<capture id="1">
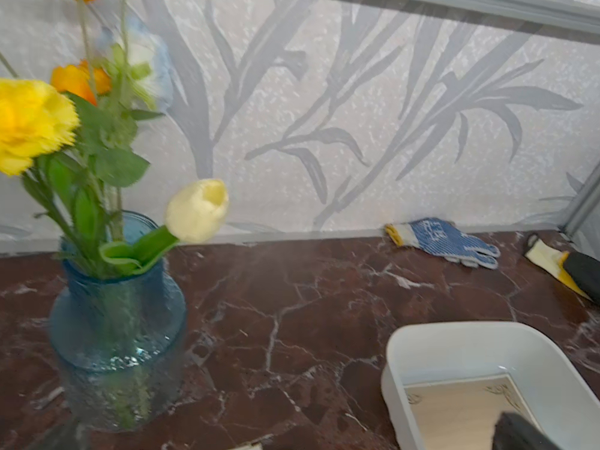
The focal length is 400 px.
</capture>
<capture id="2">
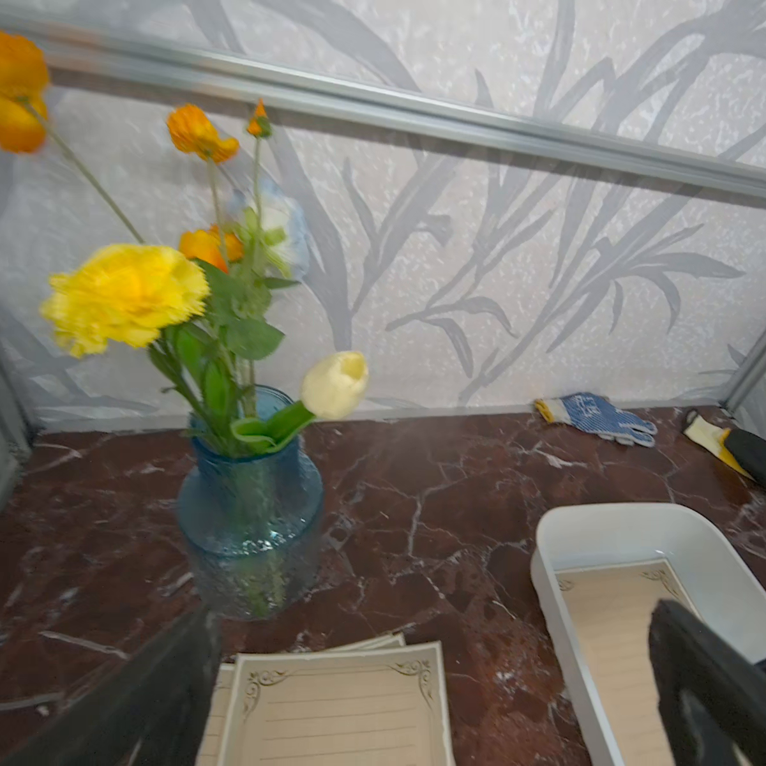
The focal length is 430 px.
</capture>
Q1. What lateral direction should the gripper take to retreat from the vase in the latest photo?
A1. right

